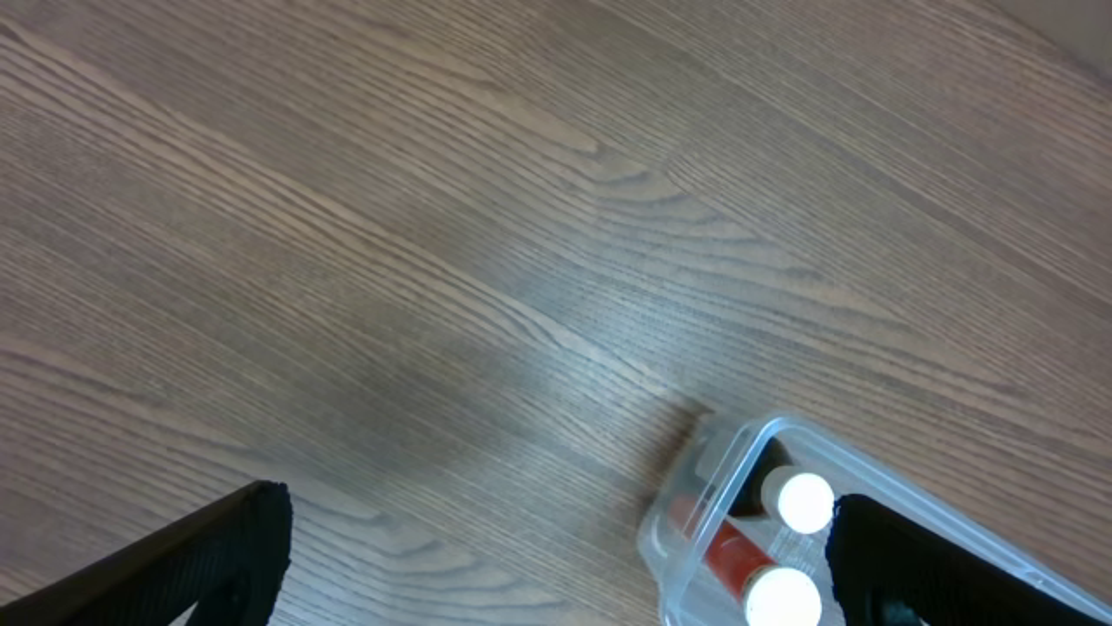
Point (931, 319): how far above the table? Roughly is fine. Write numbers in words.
Zero centimetres.
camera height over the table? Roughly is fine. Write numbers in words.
Thirty-eight centimetres.
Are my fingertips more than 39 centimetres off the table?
No.
